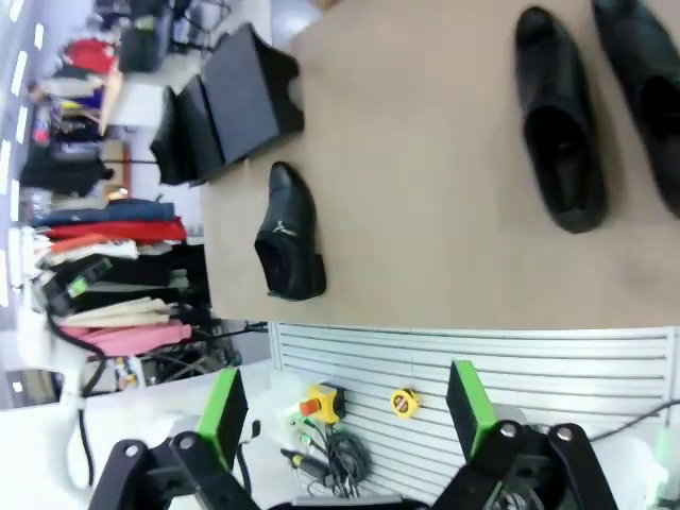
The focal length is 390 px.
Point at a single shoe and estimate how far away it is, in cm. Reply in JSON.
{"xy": [289, 230], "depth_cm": 66.2}
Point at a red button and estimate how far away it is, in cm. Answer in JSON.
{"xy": [312, 405], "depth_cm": 86.6}
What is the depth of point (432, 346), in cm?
70.0
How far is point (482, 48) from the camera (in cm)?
43.3
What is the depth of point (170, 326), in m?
1.797
